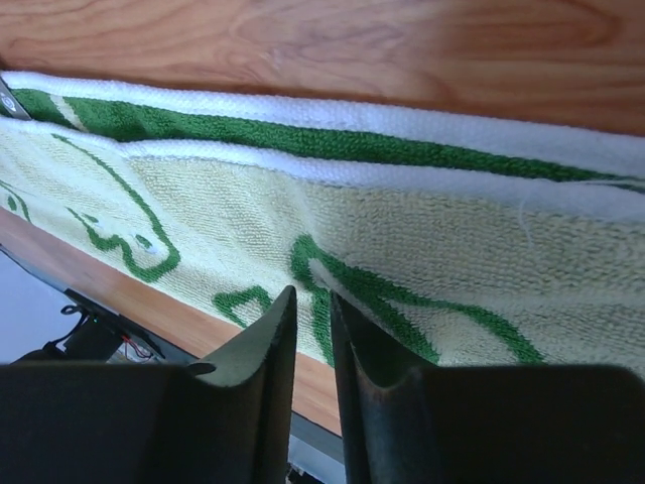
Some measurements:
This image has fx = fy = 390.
the lemon towel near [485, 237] less than 6 centimeters from the end effector fingertips No.
